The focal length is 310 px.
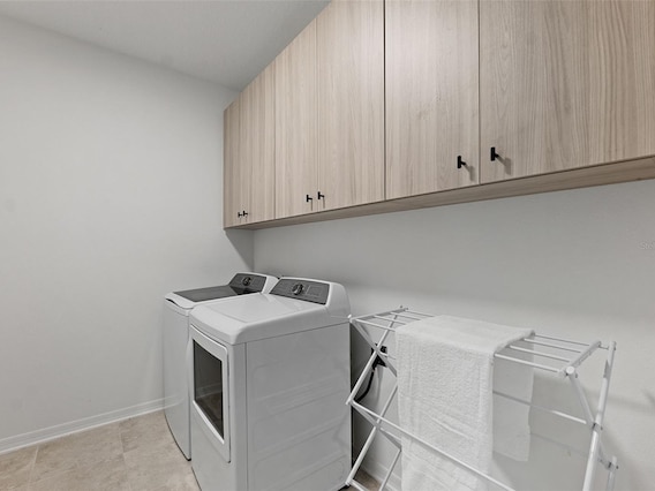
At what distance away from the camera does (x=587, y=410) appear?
74 cm

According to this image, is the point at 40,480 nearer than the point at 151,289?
Yes

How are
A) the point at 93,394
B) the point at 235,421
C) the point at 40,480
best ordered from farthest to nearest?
the point at 93,394
the point at 40,480
the point at 235,421

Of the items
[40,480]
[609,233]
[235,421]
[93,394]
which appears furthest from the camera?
[93,394]

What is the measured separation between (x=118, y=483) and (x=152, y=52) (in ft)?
8.54

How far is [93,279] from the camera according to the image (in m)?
1.99

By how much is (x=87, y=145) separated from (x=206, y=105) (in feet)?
3.02

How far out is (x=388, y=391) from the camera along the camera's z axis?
1586 mm

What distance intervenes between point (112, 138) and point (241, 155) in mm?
873

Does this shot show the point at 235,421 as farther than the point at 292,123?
No

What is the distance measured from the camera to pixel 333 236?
193 cm

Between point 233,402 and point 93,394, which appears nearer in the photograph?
point 233,402

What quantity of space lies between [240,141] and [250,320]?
1455 millimetres

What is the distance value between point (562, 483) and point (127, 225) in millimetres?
2575

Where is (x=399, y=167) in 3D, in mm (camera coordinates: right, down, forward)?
(253, -277, 1121)

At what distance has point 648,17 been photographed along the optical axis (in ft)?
2.13

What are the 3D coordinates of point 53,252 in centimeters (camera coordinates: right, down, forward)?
(-171, 5, 185)

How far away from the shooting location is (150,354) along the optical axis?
86.7 inches

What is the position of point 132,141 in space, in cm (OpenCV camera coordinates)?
(-139, -74, 213)

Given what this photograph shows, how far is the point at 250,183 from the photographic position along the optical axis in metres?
2.07

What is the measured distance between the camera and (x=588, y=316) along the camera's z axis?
1002 millimetres

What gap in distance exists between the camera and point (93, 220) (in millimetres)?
1991

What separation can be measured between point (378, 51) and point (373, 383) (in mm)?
1541
